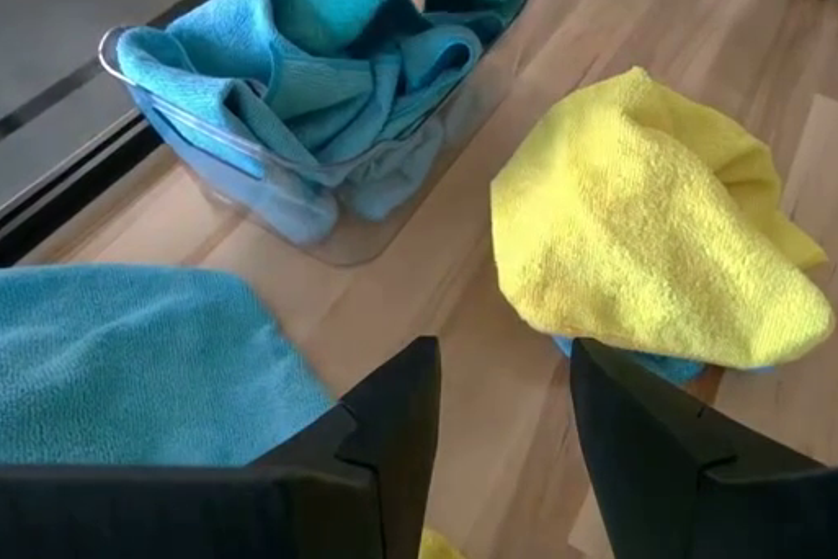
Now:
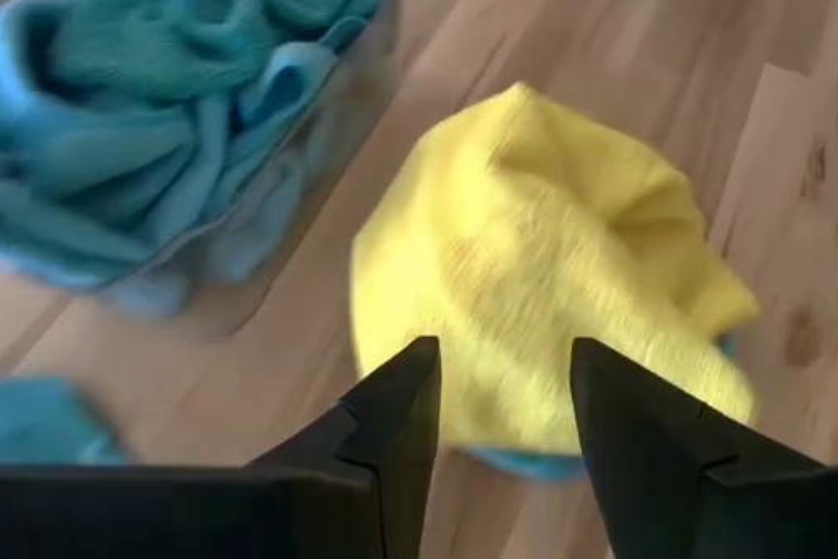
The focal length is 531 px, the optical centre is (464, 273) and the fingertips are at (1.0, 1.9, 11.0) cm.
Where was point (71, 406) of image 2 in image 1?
[246, 294]
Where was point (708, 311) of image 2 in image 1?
[789, 248]
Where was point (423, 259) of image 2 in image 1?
[563, 185]
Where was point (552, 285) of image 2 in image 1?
[669, 208]
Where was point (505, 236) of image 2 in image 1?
[633, 167]
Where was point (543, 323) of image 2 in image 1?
[660, 237]
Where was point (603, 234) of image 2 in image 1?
[709, 174]
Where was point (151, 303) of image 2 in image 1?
[304, 229]
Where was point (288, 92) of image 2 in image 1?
[451, 64]
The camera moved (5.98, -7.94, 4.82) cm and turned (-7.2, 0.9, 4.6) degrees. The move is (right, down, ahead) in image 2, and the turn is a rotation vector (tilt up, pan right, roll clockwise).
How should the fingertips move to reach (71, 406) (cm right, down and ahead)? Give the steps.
In image 1: (246, 294)
Lens distortion: small
Corrected for the turn = (246, 294) rotated by (7.2, -0.9, -4.6) degrees = (236, 245)
Disparity in x = 236 - 71 = 165 px
Pixels from centre = 236 - 464 = -228 px
Depth = (focal length * move right - pixels from centre * move ahead) / disparity = (531 * 5.98 - (-228) * 4.82) / 165 = (3175.38 - (-1098.96)) / 165 = 4274.34 / 165 = 25.9 cm
Right of the camera: about -19.5 cm
Down from the camera: about 6.6 cm
From the fingertips = (right, down, depth) - fingertips = (-19.5, 6.6, 25.9) - (1.0, 1.9, 11.0) = (-20.5, 4.7, 14.9) cm
Between the fingers? no
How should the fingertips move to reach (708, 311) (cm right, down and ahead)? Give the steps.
In image 1: (789, 248)
Lens distortion: small
Corrected for the turn = (789, 248) rotated by (7.2, -0.9, -4.6) degrees = (777, 155)
Disparity in y = 155 - 311 = -156 px
Pixels from centre = 155 - 273 = -118 px
Depth = (focal length * move down - pixels from centre * move ahead) / disparity = (531 * (-7.94) - (-118) * 4.82) / (-156) = (-4216.14 - (-568.76)) / (-156) = -3647.38 / (-156) = 23.4 cm
Right of the camera = (x - centre x) * depth / focal length = (708 - 464) * 23.4 / 531 = 10.8 cm
Down from the camera = (y - centre y) * depth / focal length = (311 - 273) * 23.4 / 531 = 1.7 cm
From the fingertips = (right, down, depth) - fingertips = (10.8, 1.7, 23.4) - (1.0, 1.9, 11.0) = (9.8, -0.2, 12.4) cm
Between the fingers? no
